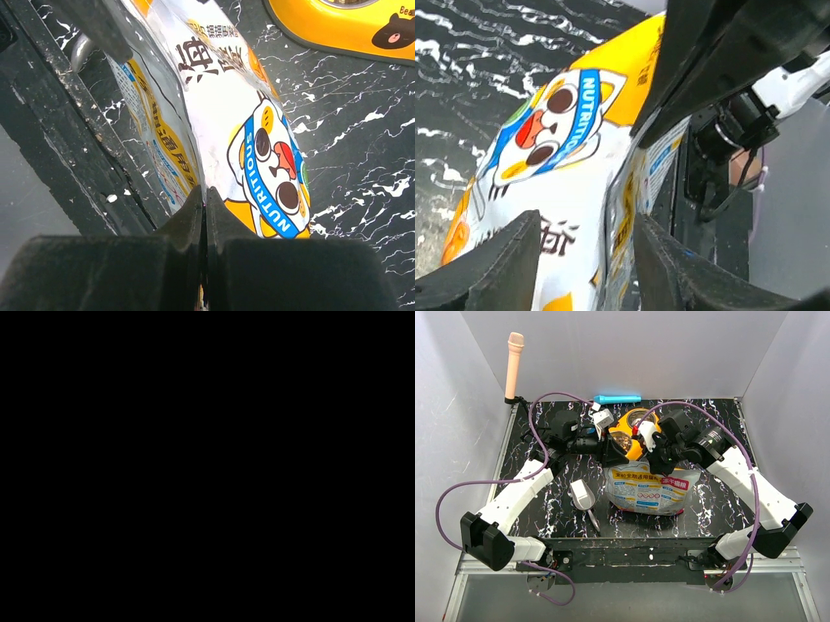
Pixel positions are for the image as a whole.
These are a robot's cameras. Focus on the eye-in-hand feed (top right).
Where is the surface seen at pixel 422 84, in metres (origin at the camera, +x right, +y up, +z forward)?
(-0.251, 0.089, 0.464)

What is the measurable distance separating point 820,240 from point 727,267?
19.7cm

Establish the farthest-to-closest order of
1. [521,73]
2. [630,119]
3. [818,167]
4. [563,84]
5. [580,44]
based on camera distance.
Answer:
[818,167], [580,44], [521,73], [563,84], [630,119]

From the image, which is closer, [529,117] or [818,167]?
[529,117]

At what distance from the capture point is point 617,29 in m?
0.66

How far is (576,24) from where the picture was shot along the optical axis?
0.63 m

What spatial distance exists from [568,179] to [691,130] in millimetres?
404

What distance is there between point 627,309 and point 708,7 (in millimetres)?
380

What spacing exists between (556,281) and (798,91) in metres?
0.38

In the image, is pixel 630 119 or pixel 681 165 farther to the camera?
pixel 681 165

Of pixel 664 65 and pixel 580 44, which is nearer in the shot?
pixel 664 65

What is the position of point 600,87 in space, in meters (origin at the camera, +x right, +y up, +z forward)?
(-0.016, 0.048, 0.275)

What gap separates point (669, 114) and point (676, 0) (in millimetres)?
60

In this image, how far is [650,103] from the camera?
0.19 meters

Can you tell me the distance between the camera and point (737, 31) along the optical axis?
0.13 metres

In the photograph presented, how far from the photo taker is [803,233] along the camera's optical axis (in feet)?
2.01

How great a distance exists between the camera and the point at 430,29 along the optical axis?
50.9 centimetres

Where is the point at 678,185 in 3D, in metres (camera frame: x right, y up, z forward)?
(0.077, -0.043, 0.551)

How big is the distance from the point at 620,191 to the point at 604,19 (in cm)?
51.1

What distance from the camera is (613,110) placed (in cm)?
25.5

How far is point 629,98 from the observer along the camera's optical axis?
25.6 cm

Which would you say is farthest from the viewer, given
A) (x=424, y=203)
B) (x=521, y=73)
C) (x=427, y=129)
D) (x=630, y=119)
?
(x=521, y=73)

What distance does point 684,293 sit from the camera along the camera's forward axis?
0.07 m
